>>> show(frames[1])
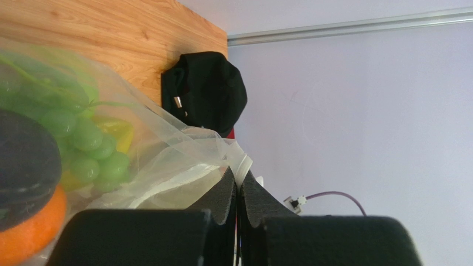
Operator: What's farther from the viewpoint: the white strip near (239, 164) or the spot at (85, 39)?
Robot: spot at (85, 39)
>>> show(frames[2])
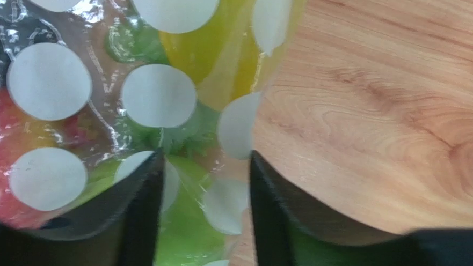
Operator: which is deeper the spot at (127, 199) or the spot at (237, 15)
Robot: spot at (237, 15)
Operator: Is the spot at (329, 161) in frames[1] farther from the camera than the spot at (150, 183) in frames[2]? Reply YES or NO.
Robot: YES.
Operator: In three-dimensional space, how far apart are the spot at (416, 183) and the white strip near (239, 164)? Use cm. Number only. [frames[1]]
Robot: 80.3
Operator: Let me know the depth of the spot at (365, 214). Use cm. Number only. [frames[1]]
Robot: 77.2
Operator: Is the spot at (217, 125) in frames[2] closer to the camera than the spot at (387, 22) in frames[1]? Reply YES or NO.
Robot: YES.
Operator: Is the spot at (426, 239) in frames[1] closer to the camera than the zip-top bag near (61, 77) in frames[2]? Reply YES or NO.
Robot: NO.
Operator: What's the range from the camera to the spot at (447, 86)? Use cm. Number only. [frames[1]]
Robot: 65.5
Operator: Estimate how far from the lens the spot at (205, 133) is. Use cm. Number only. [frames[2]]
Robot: 14.9
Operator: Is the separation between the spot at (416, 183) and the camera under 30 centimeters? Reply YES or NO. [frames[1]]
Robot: NO.
